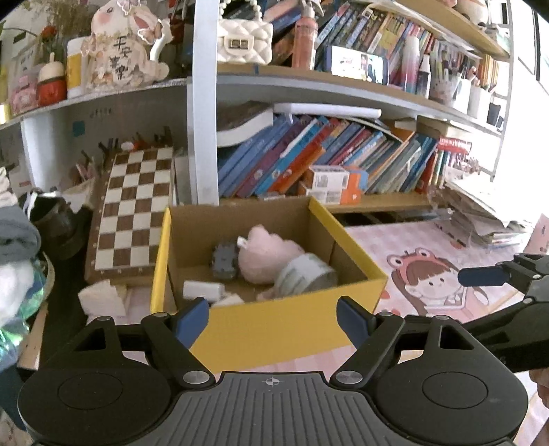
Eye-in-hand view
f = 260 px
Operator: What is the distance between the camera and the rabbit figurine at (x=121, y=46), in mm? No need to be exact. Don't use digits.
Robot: two hundred ninety-two millimetres
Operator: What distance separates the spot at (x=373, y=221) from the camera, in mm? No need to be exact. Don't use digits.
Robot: seven hundred seventy-two millimetres
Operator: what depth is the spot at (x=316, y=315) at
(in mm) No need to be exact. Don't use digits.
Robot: two hundred forty-nine millimetres
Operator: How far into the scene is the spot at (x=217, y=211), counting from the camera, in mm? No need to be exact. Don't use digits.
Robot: three hundred eighty-four millimetres
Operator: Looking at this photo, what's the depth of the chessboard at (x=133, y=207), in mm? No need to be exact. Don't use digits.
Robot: three hundred ninety-six millimetres
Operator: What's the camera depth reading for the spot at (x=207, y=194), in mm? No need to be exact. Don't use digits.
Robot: four hundred sixty-five millimetres
